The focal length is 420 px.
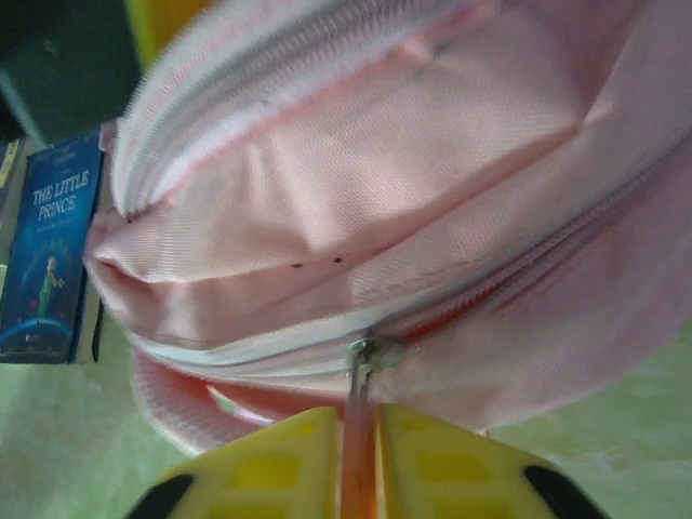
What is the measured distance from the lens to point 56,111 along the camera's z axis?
11.0 cm

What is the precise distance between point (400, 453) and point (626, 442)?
0.508ft

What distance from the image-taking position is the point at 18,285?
39.2 centimetres

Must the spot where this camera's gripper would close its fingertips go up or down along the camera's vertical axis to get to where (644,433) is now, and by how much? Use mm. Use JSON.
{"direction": "down", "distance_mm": 34}

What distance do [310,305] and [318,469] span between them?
1.90 inches

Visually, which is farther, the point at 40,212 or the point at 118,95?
the point at 40,212

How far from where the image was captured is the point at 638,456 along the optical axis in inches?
6.67

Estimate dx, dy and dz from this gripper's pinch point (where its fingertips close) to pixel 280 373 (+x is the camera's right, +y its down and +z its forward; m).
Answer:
(-0.022, -0.004, 0.029)

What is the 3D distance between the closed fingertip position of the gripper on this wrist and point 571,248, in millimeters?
74

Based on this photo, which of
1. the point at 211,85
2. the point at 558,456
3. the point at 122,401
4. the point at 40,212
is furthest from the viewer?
the point at 40,212

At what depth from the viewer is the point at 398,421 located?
81 mm

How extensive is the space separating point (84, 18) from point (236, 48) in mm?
36

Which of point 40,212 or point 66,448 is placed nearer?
point 66,448

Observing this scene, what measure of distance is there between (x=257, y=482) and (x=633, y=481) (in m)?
0.17

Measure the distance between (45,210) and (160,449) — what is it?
0.874 ft

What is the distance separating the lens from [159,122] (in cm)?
10.9

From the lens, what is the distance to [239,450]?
72 millimetres

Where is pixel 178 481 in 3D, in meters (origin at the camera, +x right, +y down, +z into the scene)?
(-0.025, 0.033, 0.062)

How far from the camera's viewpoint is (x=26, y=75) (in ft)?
0.33

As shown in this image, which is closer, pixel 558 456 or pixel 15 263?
pixel 558 456

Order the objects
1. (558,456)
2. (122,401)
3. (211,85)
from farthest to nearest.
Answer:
1. (122,401)
2. (558,456)
3. (211,85)

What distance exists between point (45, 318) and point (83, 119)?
315 millimetres

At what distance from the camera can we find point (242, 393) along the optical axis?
13.3 centimetres

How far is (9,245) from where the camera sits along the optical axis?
42.4 cm

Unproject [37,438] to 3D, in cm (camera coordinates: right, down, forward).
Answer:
(-25.8, 14.8, 34.5)

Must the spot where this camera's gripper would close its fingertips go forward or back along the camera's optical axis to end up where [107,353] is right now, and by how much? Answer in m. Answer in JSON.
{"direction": "forward", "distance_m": 0.236}

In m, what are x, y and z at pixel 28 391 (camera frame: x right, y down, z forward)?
(-0.281, 0.116, 0.365)
